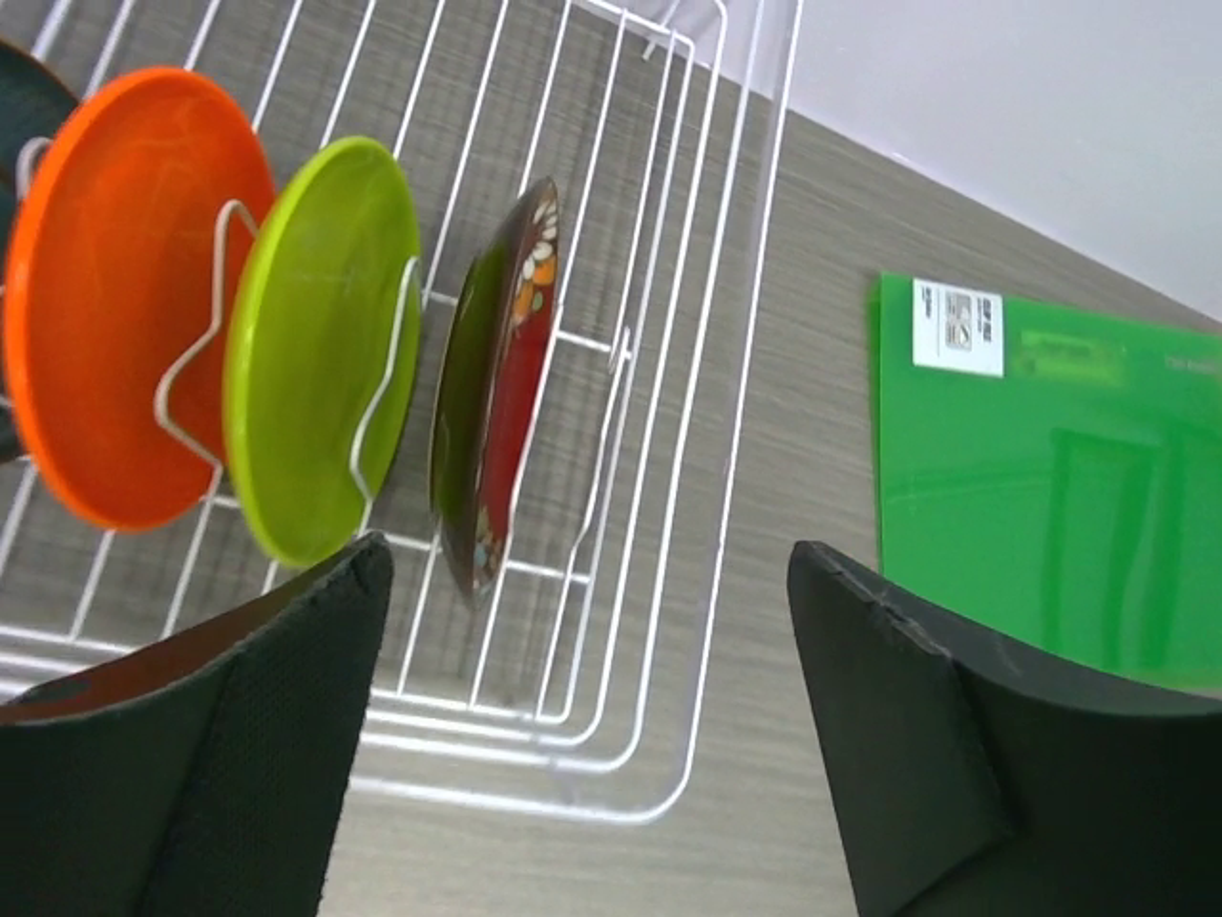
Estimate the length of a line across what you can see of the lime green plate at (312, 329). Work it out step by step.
Real size ≈ 13.3 cm
Edges: (268, 552), (357, 138)
Size in the image = √((357 − 268)² + (552 − 138)²) = 423 px
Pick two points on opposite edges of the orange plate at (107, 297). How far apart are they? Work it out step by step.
Real size ≈ 13.3 cm
Edges: (76, 511), (175, 70)
Size in the image = √((175 − 76)² + (511 − 70)²) = 452 px
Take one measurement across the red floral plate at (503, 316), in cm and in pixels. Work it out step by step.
Real size ≈ 12.6 cm
Edges: (450, 567), (531, 187)
Size in the image = √((531 − 450)² + (567 − 187)²) = 389 px
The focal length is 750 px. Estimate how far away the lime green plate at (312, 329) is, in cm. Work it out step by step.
Distance = focal length × real size ÷ size in the image = 750 × 13.3 ÷ 423 = 23.6 cm
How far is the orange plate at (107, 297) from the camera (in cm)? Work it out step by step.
Distance = focal length × real size ÷ size in the image = 750 × 13.3 ÷ 452 = 22.1 cm
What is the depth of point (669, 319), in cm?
39.6
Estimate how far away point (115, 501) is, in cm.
23.1
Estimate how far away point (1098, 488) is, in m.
0.48
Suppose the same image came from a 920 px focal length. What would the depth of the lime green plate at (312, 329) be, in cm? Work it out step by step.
Distance = focal length × real size ÷ size in the image = 920 × 13.3 ÷ 423 = 28.9 cm
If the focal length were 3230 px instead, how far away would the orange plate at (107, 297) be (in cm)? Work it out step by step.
Distance = focal length × real size ÷ size in the image = 3230 × 13.3 ÷ 452 = 95.0 cm
